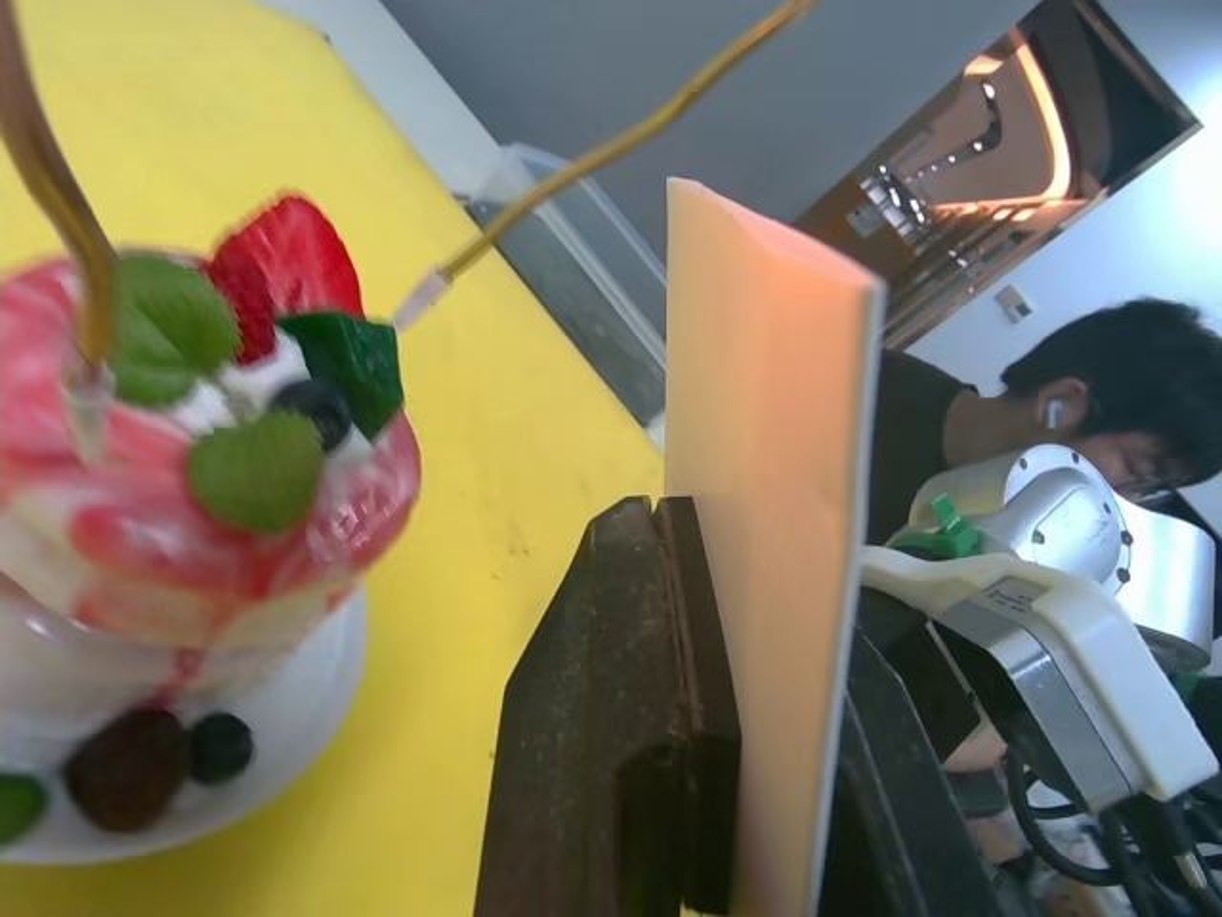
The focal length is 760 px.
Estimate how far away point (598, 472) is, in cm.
38.7
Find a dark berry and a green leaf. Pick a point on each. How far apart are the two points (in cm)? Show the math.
Dark berry: at (222, 744), depth ≈ 14.1 cm
Green leaf: at (252, 472), depth ≈ 11.3 cm
Offset across the image ≈ 5.5 cm
Depth offset = 14.1 − 11.3 = 2.8 cm
Distance = √(offset across the image² + depth offset²) = √(5.5² + 2.8²) = 6.2 cm
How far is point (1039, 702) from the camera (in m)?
0.15
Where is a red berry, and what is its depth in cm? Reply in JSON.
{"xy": [235, 272], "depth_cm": 13.3}
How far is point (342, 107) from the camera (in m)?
0.45
